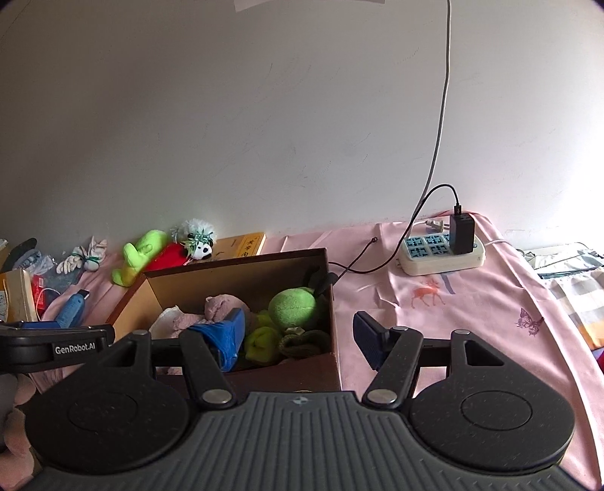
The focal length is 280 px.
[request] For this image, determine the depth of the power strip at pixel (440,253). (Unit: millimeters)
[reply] Roughly 467 mm.
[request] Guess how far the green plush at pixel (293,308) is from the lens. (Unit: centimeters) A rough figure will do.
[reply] Roughly 30 cm.
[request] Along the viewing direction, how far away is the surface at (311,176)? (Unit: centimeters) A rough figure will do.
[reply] Roughly 64 cm.
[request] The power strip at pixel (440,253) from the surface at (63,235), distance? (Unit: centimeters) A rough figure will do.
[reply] Roughly 118 cm.
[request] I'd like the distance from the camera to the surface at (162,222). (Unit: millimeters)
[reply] Roughly 714 mm.
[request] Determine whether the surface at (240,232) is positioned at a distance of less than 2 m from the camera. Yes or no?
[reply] Yes.
